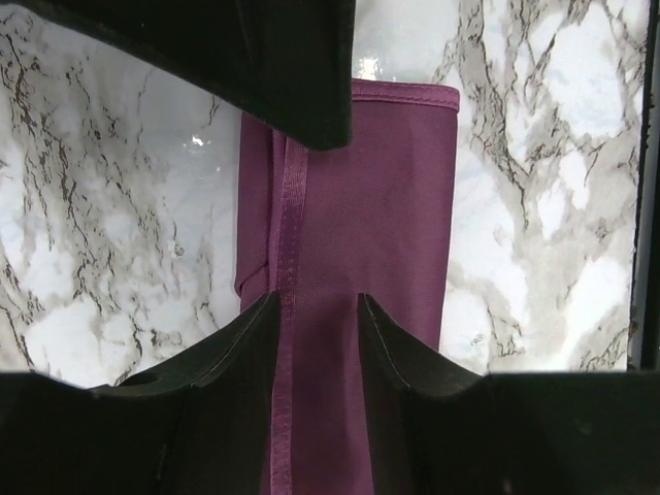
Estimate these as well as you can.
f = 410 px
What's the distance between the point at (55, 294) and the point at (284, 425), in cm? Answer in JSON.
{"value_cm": 10.5}

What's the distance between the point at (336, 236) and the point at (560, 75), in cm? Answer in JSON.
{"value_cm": 12.5}

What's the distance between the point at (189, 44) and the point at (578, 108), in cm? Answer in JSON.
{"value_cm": 17.3}

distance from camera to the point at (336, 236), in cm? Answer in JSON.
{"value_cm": 16.0}

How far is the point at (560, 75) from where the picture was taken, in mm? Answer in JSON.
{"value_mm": 178}

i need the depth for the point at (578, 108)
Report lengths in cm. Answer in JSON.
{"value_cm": 18.2}

